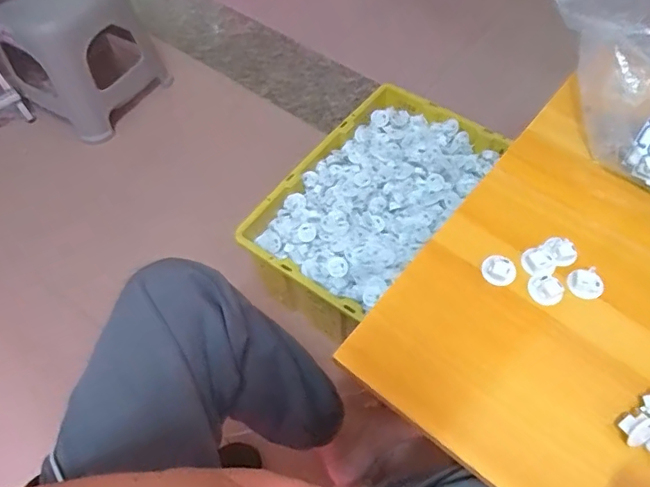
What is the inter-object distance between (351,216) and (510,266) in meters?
0.409

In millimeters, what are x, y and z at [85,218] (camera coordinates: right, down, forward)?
(-677, -70, 1411)

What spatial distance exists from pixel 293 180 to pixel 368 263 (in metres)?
0.211

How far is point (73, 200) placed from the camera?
1.398 metres

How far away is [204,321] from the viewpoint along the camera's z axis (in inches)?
20.84

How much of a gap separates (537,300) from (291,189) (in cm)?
51.0

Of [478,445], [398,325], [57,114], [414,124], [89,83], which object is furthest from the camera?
[57,114]

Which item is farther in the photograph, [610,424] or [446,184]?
[446,184]

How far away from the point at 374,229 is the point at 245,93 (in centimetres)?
73.8

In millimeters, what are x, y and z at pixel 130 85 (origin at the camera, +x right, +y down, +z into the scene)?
(-502, -409, 1290)

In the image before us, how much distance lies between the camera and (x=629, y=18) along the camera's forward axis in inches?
24.68

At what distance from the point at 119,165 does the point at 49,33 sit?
36.7 cm

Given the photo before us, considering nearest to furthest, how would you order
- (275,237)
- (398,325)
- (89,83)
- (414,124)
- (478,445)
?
(478,445) → (398,325) → (275,237) → (414,124) → (89,83)

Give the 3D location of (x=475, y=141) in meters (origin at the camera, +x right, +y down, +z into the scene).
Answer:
(0.292, -0.199, 0.968)

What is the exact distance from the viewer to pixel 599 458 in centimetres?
41.8

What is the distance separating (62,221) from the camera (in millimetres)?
1387

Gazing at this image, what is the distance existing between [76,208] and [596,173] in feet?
4.296

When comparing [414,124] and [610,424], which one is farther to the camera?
[414,124]

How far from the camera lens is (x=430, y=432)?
43.1 centimetres

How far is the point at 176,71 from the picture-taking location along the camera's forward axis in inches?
53.08

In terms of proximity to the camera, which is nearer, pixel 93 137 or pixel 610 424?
pixel 610 424

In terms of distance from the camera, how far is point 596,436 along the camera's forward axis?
428 millimetres

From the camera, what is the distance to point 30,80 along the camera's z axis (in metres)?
1.320
